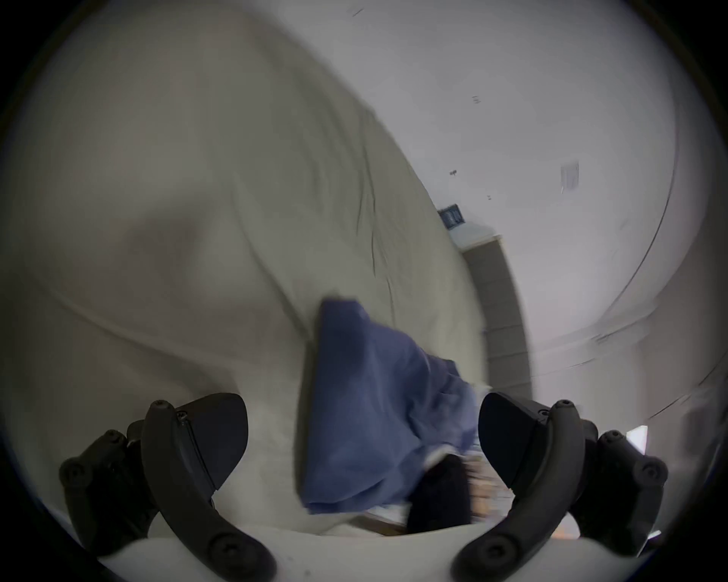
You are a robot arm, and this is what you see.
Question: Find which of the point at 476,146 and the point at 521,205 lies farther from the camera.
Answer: the point at 521,205

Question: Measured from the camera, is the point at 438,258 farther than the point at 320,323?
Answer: yes

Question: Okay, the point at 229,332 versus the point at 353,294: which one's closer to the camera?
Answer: the point at 229,332

